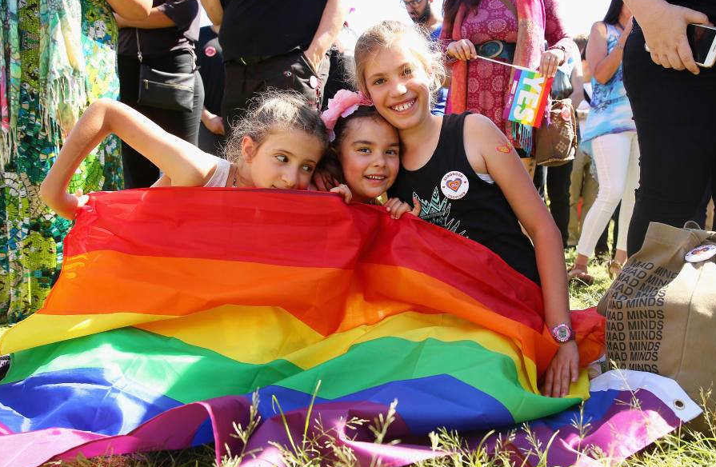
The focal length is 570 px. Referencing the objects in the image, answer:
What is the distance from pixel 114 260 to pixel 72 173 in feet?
1.32

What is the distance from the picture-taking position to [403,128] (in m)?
2.23

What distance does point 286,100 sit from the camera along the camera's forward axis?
233cm

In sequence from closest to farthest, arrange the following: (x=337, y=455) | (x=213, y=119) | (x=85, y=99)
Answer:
(x=337, y=455)
(x=85, y=99)
(x=213, y=119)

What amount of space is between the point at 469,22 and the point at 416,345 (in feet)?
6.56

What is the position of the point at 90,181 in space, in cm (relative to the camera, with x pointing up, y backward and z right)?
(25, -275, -129)

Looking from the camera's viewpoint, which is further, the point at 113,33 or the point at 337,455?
the point at 113,33

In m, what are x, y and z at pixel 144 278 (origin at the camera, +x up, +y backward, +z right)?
(-0.15, -1.89, -0.71)

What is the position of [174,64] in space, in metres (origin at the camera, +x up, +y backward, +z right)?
(0.94, -3.17, -1.02)

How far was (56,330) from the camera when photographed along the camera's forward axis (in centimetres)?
179

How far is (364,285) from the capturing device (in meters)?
2.05

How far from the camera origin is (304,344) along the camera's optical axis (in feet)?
6.09

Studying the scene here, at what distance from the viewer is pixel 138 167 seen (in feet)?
11.1

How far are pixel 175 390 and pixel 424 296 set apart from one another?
32.5 inches

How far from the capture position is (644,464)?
1.34m

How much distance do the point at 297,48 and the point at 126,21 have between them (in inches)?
38.0

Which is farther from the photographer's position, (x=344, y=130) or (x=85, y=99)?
(x=85, y=99)

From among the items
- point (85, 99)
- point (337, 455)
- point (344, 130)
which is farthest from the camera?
point (85, 99)

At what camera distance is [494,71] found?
9.91ft

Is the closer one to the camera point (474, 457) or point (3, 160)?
point (474, 457)

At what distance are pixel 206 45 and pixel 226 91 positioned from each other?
1979 mm

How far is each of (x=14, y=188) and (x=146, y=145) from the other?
1193 mm

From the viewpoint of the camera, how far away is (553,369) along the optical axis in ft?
6.09
